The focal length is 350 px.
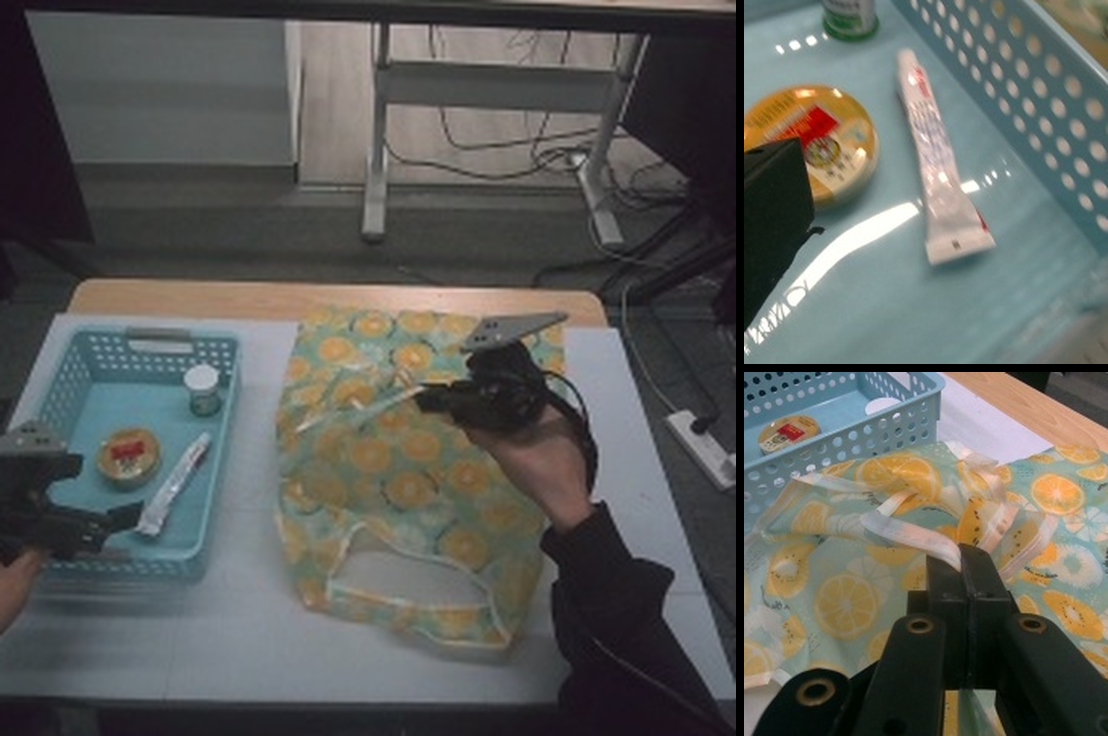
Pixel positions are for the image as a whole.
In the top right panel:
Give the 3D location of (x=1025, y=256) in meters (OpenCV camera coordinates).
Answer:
(0.055, 0.042, 0.189)

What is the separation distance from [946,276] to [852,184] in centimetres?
6.8

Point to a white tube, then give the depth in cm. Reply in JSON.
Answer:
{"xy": [936, 170], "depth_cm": 19.1}

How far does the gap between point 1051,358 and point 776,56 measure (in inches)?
9.36

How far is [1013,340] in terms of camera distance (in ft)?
0.542

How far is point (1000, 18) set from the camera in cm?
18.0

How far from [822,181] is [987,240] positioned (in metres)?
0.088

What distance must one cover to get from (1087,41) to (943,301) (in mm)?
198

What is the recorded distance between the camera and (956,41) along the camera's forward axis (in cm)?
22.4

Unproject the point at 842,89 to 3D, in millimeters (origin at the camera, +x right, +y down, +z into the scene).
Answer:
(-53, -60, 233)

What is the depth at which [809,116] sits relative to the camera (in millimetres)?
192

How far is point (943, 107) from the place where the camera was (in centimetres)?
23.2

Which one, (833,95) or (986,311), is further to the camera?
(833,95)

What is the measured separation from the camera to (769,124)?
0.616 feet

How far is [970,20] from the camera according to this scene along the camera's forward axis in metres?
0.202

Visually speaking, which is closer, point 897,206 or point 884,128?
point 897,206

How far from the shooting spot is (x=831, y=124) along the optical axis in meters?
0.191

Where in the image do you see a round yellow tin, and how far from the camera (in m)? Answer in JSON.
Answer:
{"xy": [812, 139], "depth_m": 0.187}

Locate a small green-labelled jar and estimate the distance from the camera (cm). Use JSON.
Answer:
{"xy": [848, 12], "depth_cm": 23.1}
